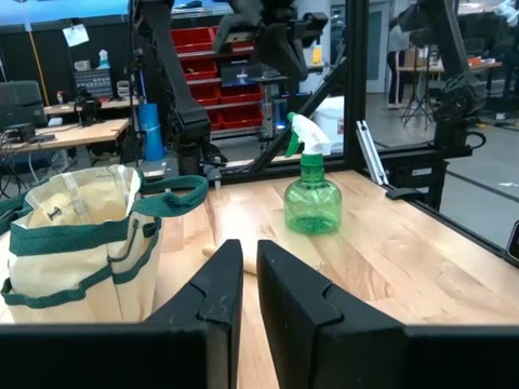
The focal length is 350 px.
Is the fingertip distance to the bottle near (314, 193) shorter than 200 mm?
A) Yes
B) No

B)

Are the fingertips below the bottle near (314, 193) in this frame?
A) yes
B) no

A)

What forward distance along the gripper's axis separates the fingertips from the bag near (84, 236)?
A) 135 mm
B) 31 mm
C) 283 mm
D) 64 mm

A)

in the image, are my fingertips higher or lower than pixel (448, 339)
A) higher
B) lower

A)

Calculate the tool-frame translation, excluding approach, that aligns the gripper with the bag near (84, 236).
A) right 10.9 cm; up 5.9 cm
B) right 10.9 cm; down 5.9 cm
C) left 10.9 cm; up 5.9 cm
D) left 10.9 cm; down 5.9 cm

D)

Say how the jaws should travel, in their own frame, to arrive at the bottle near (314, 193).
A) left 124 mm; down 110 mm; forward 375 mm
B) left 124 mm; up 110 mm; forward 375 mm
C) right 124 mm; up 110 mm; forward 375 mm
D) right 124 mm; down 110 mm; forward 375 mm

D)

